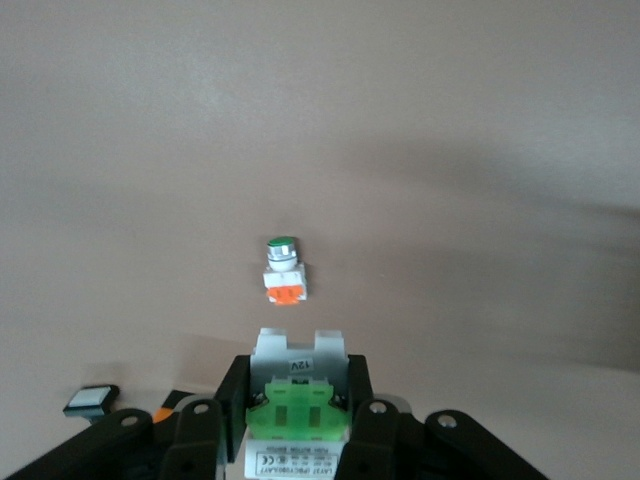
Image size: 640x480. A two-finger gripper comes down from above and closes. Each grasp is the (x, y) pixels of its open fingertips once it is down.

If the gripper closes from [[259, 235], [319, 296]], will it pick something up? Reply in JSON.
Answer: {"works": true}

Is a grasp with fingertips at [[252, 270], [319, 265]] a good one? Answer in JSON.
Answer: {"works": true}

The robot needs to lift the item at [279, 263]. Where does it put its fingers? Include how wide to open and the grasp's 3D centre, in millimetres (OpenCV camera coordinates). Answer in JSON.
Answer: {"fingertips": [[257, 269], [314, 264]], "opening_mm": 59, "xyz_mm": [-38, 24, 397]}

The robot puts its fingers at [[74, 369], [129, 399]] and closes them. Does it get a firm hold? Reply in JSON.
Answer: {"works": false, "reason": "slips"}

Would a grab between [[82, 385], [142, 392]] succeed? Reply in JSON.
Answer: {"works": false, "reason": "slips"}

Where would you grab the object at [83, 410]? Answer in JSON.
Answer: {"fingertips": [[66, 393], [124, 402]]}

